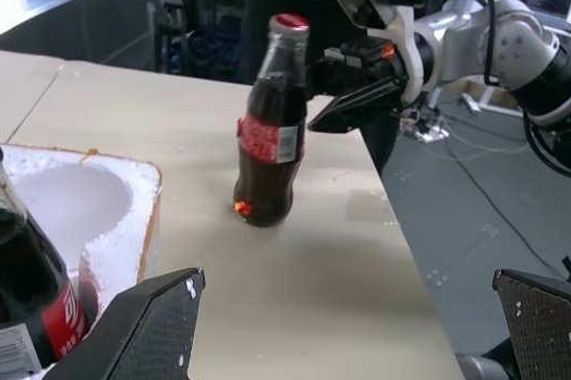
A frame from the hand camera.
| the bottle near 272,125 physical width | 5.0 cm |
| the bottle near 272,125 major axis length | 17.5 cm |
